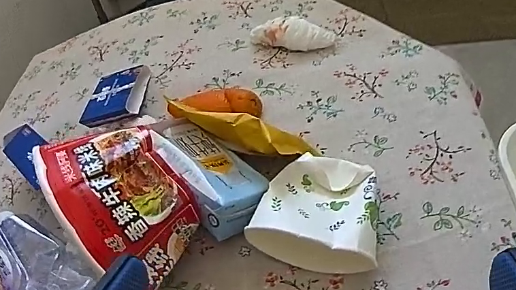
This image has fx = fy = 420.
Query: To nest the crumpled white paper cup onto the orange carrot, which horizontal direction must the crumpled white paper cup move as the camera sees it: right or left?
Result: Left
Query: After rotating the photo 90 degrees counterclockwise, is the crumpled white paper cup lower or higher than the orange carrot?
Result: Higher
